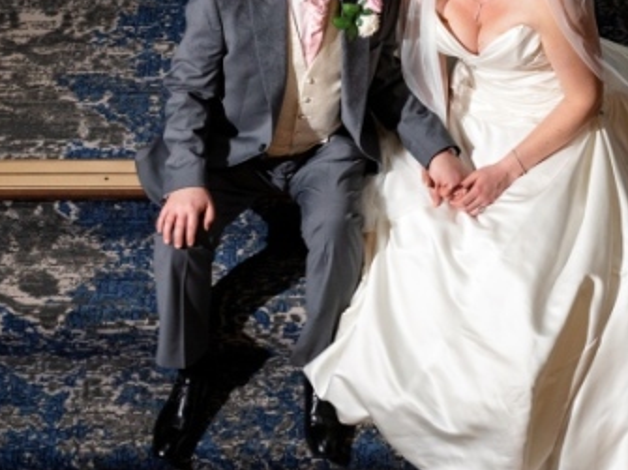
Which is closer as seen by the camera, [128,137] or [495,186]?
[495,186]

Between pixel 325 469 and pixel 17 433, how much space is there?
0.78m

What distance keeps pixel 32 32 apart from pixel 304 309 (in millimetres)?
1311

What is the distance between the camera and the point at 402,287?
3526 millimetres

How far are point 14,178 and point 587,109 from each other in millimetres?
1540

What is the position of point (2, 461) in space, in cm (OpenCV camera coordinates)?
(-78, 57, 367)

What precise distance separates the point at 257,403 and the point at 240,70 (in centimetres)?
86

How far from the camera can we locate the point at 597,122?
354 cm

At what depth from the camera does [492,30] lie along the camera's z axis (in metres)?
3.47

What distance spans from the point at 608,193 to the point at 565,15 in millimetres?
415

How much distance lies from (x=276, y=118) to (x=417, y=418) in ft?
2.63

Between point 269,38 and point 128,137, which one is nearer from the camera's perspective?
point 269,38

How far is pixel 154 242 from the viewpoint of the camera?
12.6 ft

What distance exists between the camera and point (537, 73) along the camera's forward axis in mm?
3511

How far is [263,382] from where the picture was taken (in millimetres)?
3853

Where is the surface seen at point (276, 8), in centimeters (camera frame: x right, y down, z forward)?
(-9, -53, 351)

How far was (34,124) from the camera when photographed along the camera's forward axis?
4190 mm

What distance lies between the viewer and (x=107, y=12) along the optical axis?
14.9 ft

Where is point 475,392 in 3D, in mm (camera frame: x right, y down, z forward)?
(359, 352, 3330)

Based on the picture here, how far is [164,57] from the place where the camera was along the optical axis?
440 centimetres
